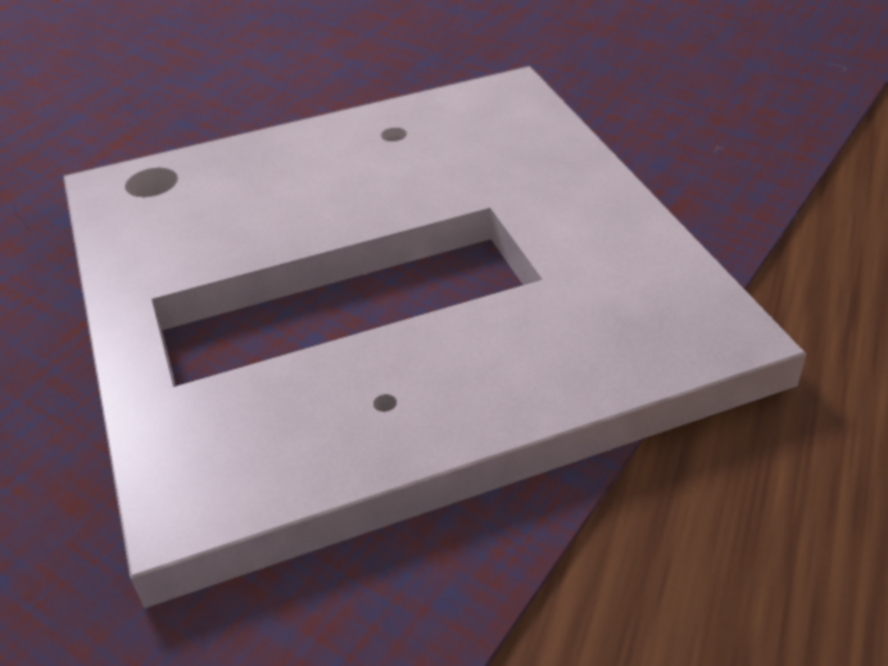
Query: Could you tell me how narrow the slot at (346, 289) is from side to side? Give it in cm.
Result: 3.5
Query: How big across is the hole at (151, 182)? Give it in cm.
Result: 1.6
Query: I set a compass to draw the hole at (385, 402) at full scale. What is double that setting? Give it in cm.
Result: 0.6
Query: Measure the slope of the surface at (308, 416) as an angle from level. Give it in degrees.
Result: 0
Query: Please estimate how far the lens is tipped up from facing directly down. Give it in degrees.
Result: 47
